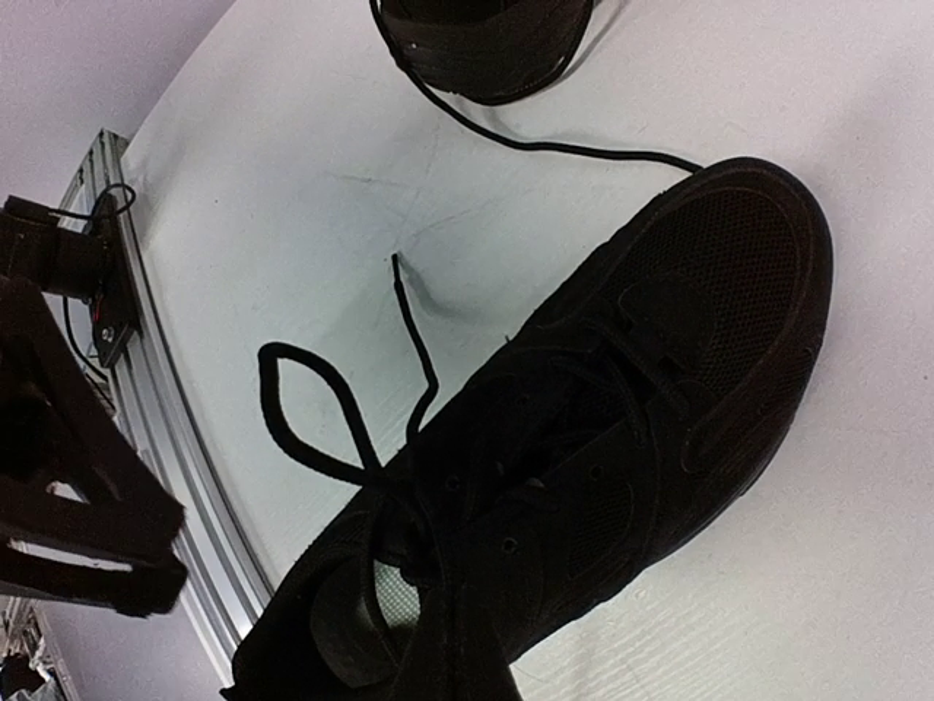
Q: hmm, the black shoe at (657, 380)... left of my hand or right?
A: right
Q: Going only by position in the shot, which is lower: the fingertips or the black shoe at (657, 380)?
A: the fingertips
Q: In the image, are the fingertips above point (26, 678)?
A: yes
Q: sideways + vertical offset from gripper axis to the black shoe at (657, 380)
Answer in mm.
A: right: 52 mm, then up: 23 mm
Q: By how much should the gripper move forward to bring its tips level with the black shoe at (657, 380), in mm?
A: 51 mm
